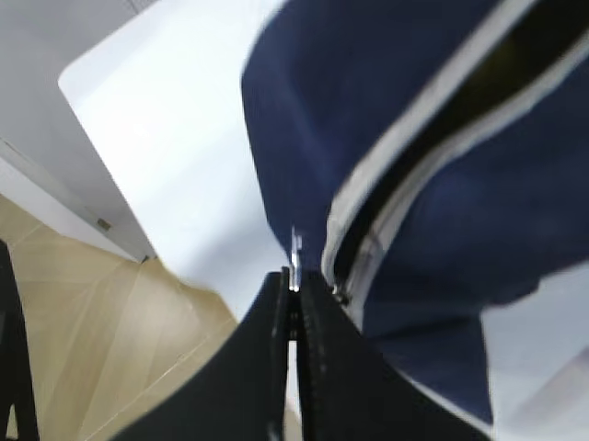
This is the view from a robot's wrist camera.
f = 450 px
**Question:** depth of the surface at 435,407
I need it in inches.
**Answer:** Roughly 2.5 in.

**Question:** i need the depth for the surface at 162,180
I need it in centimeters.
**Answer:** Roughly 43.8 cm.

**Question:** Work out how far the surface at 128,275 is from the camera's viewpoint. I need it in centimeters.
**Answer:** Roughly 136.2 cm.

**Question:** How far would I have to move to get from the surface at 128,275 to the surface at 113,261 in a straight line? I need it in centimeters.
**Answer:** Roughly 8.9 cm.

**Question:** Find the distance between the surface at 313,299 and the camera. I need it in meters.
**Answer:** Roughly 0.098 m.

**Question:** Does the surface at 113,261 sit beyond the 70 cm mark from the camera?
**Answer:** Yes.

